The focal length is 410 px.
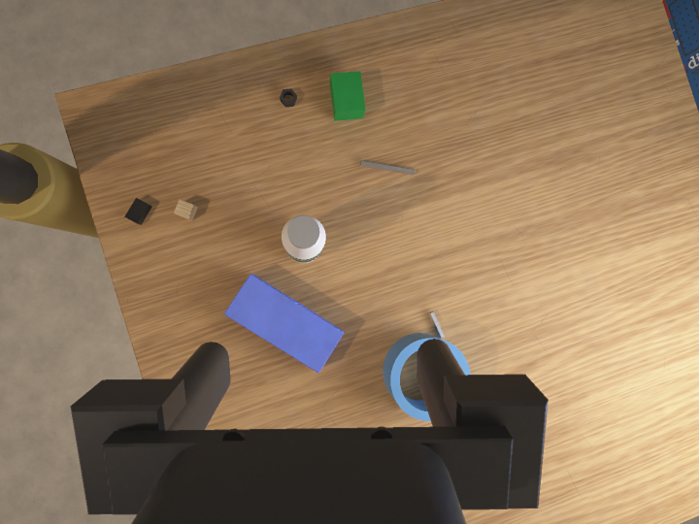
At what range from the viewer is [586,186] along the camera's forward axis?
574mm

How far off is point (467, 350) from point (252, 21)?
1135 millimetres

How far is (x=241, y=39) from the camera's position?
3.913 feet

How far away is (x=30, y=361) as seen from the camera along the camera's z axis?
109.3 centimetres

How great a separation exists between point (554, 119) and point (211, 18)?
1048mm

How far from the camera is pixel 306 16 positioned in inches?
47.90

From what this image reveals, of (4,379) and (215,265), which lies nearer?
(215,265)

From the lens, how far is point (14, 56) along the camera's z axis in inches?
44.20

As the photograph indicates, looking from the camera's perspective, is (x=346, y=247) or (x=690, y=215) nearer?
(x=346, y=247)

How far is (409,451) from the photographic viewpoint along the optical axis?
85mm

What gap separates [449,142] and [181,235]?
0.371 metres

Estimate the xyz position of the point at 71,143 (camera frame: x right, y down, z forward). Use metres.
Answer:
(-0.340, -0.145, 0.502)

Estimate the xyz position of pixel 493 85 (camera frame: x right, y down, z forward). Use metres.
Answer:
(0.198, -0.242, 0.566)

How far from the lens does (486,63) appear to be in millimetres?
566

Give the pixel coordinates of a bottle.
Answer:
(303, 238)

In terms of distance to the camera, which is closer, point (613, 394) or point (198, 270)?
point (198, 270)

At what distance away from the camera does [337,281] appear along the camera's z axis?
53.0 cm

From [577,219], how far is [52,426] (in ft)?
4.320

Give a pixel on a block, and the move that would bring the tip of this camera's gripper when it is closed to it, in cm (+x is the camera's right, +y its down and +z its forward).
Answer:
(284, 322), offset (-6.7, 3.3, 33.6)
